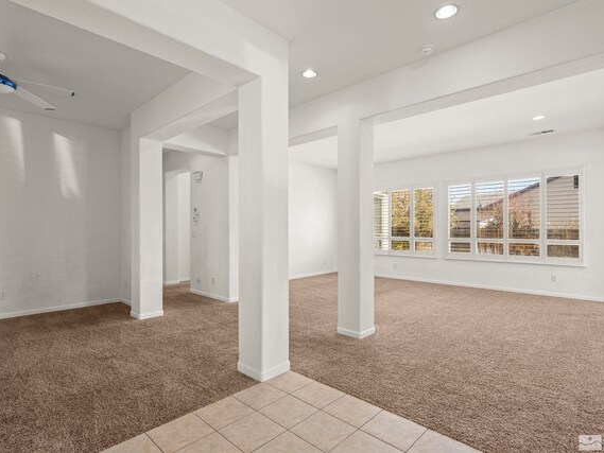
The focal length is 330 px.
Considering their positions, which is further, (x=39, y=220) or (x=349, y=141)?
(x=39, y=220)

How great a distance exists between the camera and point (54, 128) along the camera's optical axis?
5.25m

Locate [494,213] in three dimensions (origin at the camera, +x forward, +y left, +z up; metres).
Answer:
(6.90, -3.99, 0.26)

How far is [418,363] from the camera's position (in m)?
3.13

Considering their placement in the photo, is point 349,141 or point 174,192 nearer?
point 349,141

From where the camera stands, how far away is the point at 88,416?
90.5 inches

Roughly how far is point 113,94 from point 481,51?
13.8ft

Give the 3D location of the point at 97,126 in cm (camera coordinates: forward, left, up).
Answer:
(571, 350, 171)

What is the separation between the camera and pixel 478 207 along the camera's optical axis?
7112mm

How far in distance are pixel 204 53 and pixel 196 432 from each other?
2.60 m

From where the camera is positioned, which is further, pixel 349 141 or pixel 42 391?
pixel 349 141

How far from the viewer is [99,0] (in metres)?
1.92

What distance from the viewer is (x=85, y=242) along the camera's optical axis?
18.4ft

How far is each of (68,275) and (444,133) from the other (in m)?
6.80

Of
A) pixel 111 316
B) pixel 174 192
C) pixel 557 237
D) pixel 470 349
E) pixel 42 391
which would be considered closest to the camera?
pixel 42 391

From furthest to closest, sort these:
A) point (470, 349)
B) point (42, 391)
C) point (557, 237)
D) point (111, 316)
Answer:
1. point (557, 237)
2. point (111, 316)
3. point (470, 349)
4. point (42, 391)

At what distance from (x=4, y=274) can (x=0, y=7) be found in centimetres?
383

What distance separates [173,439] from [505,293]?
6411mm

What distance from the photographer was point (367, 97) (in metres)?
3.74

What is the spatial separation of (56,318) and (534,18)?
21.3 ft

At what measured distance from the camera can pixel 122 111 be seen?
491cm

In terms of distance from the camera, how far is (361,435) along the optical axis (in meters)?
2.07

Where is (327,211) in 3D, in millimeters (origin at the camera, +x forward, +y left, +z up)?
(9528, -727, 426)
